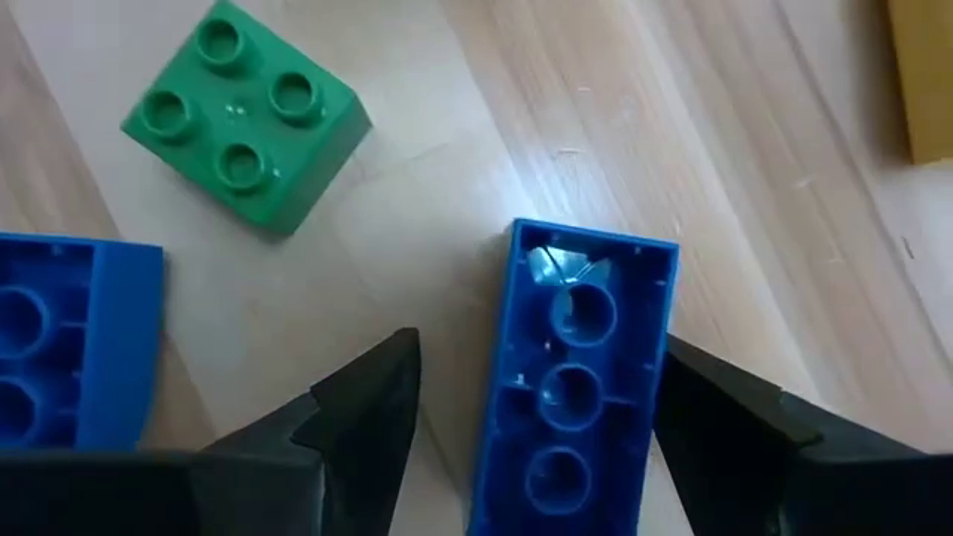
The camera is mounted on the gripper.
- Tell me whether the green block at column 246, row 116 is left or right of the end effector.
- It's left for the green block at column 246, row 116.
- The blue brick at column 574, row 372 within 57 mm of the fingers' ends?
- yes
